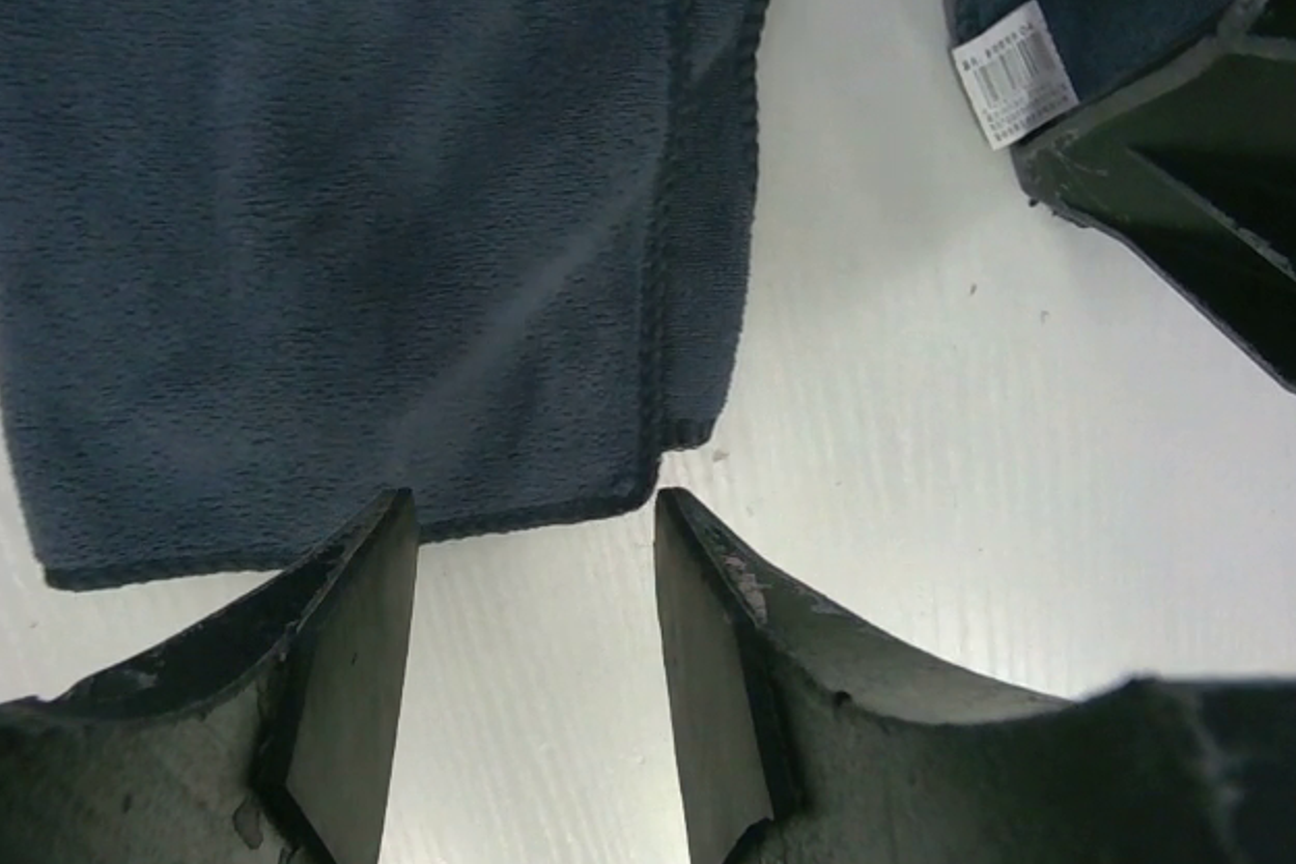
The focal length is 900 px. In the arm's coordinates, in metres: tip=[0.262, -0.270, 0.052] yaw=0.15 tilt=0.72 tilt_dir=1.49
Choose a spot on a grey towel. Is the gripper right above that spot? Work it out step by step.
Grey towel: pixel (363, 119)
Spot straight below the gripper: (501, 457)
Offset right in the image ≈ -0.025 m
Offset up in the image ≈ 0.066 m
Image right, in the arm's axes = (cos(yaw), sin(yaw)) = (cos(0.15), sin(0.15)) = (0.989, 0.149)
Image up, in the arm's axes = (-sin(yaw), cos(yaw)) = (-0.149, 0.989)
Move = offset right × image right + offset up × image up = -0.025 × (0.989, 0.149) + 0.066 × (-0.149, 0.989) = (-0.035, 0.062) m
Target = tip + move = (0.262, -0.270) + (-0.035, 0.062) = (0.227, -0.208) m
Length of the move = √((-0.035)² + 0.062²) = 0.071 m
Lined up (within 0.02 m)? 0.071 ≥ 0.02, so no
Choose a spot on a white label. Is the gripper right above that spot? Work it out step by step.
White label: pixel (1010, 63)
Spot straight below the gripper: (501, 457)
Offset right in the image ≈ 0.109 m
Offset up in the image ≈ 0.080 m
Image right, in the arm's axes = (cos(yaw), sin(yaw)) = (cos(0.15), sin(0.15)) = (0.989, 0.149)
Image up, in the arm's axes = (-sin(yaw), cos(yaw)) = (-0.149, 0.989)
Move = offset right × image right + offset up × image up = 0.109 × (0.989, 0.149) + 0.080 × (-0.149, 0.989) = (0.096, 0.095) m
Target = tip + move = (0.262, -0.270) + (0.096, 0.095) = (0.358, -0.175) m
Length of the move = √(0.096² + 0.095²) = 0.135 m
Lined up (within 0.02 m)? 0.135 ≥ 0.02, so no
